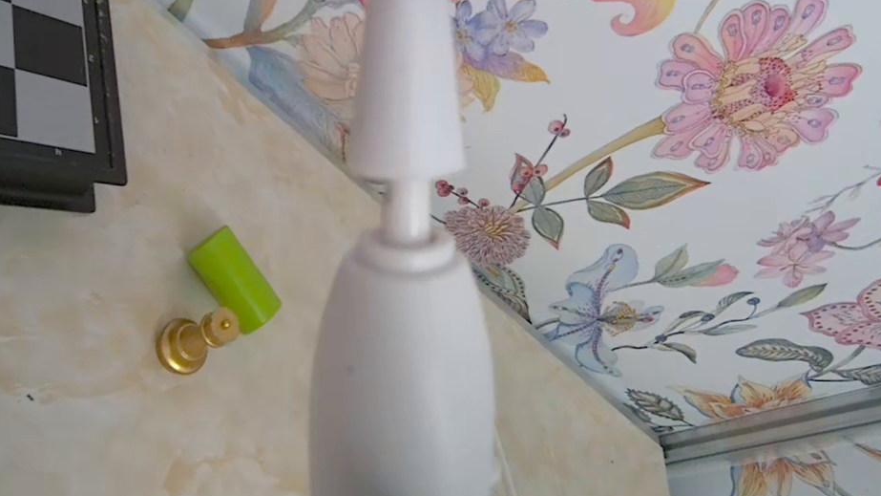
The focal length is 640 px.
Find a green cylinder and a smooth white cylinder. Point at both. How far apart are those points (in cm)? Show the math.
Green cylinder: pixel (229, 273), depth ~ 37.4 cm
Smooth white cylinder: pixel (401, 404), depth ~ 6.9 cm
Gap across the image ~ 10.1 cm
Depth gap = 37.4 - 6.9 = 30.5 cm
Straight-line distance = sqrt(gap across the image**2 + depth gap**2) = sqrt(10.1**2 + 30.5**2) = 32.1 cm
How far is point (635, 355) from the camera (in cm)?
75.4
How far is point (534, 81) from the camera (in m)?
0.49
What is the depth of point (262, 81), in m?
0.52
